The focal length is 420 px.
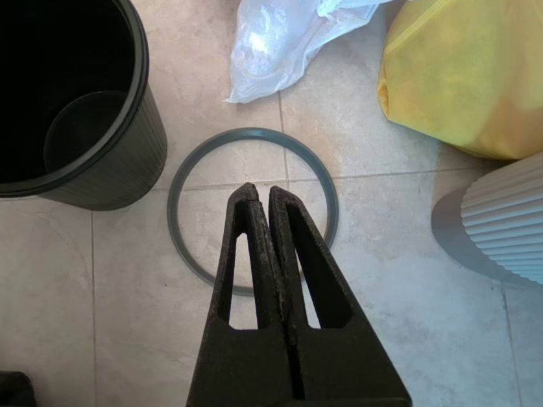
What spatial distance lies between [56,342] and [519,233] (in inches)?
24.34

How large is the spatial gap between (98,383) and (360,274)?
417 millimetres

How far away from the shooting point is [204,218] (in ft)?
2.077

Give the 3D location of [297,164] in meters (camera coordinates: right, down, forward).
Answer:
(0.038, -0.060, 0.656)

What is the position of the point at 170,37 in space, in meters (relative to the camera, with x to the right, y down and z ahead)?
(-0.168, -0.274, 0.680)

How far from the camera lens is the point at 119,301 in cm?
59.6

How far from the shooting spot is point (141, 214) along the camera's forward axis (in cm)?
62.2

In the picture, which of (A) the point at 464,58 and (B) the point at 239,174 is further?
(B) the point at 239,174

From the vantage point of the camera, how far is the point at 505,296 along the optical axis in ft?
2.105

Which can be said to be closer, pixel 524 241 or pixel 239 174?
pixel 524 241

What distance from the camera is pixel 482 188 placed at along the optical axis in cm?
52.5

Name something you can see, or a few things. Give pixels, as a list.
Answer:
- hoop (180, 240)

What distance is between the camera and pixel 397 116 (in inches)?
25.37

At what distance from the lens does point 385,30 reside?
0.711 m

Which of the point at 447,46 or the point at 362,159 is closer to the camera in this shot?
the point at 447,46

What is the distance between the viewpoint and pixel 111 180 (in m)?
0.456

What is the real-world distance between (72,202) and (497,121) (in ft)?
1.828

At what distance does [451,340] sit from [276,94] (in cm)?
45.7
